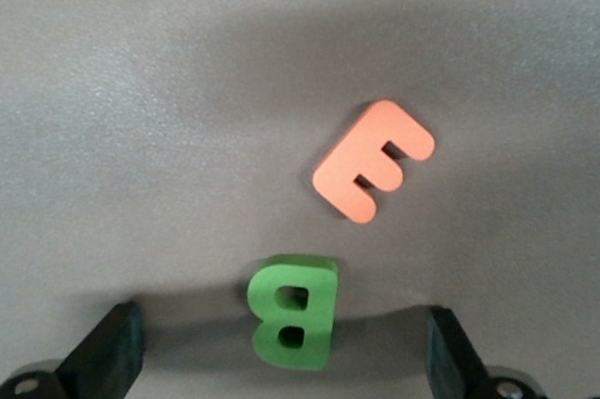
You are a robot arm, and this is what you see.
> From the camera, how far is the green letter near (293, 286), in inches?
5.8 inches
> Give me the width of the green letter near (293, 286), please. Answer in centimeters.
2.4 centimeters
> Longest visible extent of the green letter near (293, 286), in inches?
1.3 inches
